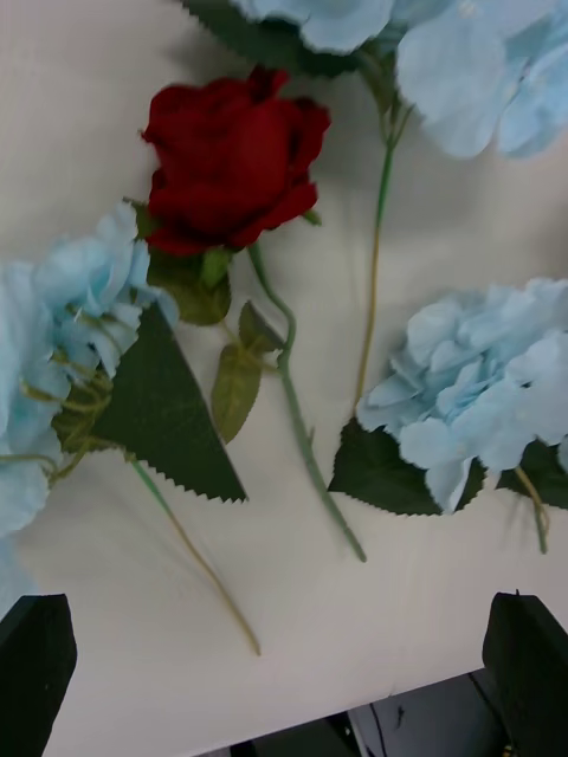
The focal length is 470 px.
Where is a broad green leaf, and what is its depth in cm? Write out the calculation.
Pixel: (237, 382)
Edges: (223, 438), (244, 351)
Size in pixels = sqrt((244 - 223)^2 + (438 - 351)^2) = 89 px
True size ≈ 5.5 cm
Depth = focal length * true size / size in pixels = 470 * 5.5 / 89 = 29.0 cm
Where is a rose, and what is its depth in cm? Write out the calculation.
Pixel: (221, 161)
Edges: (233, 80), (242, 246)
Size in pixels = sqrt((242 - 233)^2 + (246 - 80)^2) = 166 px
True size ≈ 6.8 cm
Depth = focal length * true size / size in pixels = 470 * 6.8 / 166 = 19.3 cm
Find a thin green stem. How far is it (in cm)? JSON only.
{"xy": [302, 438], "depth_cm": 30.3}
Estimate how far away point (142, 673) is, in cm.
30.6
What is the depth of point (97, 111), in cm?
21.6
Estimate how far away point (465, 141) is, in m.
0.199
